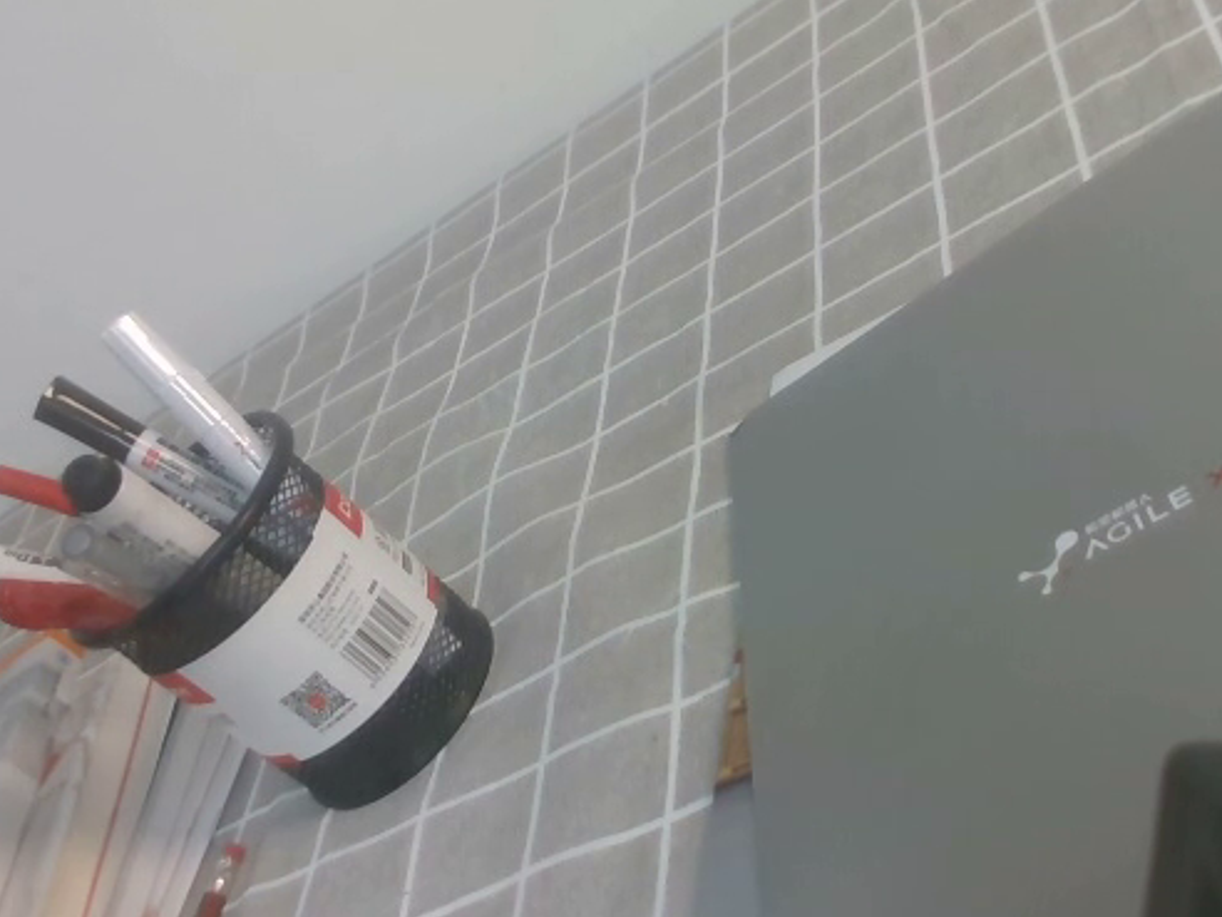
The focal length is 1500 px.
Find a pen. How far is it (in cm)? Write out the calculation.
Position in the image: (142, 351)
Endpoints: (118, 322), (260, 471)
Apparent span = sqrt((260 - 118)**2 + (471 - 322)**2) = 206 px
Physical span ~ 5.5 cm
Depth = focal length * physical span / apparent span = 1500 * 5.5 / 206 = 40.0 cm
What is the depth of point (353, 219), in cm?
77.6
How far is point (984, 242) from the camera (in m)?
0.463
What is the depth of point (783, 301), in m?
0.519
